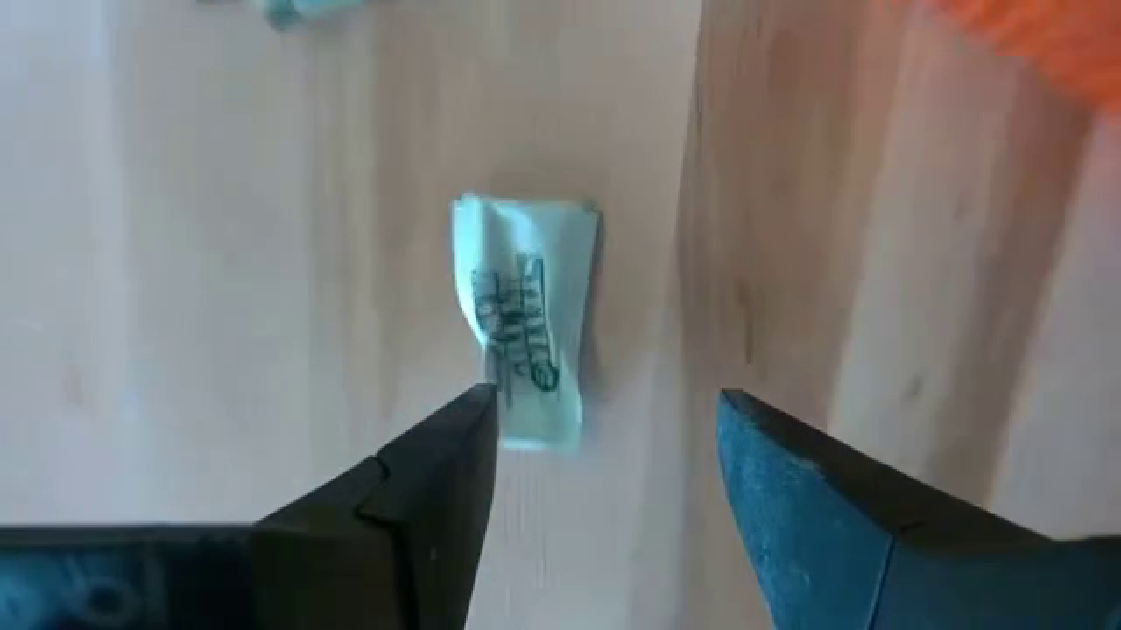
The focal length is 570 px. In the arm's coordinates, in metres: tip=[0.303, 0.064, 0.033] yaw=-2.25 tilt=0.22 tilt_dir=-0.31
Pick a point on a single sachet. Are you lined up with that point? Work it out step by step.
Single sachet: at (533, 420)
Where the gripper would land: (616, 375)
Error right in the image ~ -0.021 m
Error up in the image ~ -0.011 m
Image right, in the arm's axes = (cos(yaw), sin(yaw)) = (cos(-2.25), sin(-2.25)) = (-0.628, -0.778)
Image up, in the arm's axes = (-sin(yaw), cos(yaw)) = (0.778, -0.628)
Move = error right * image right + error up * image up = -0.021 * (-0.628, -0.778) + (-0.011) * (0.778, -0.628) = (0.005, 0.023) m
Goal = tip + move = (0.303, 0.064) + (0.005, 0.023) = (0.308, 0.087) m
Distance to move = sqrt(0.005**2 + 0.023**2) = 0.024 m
Lined up (within 0.02 m)? 0.024 >= 0.02, so no
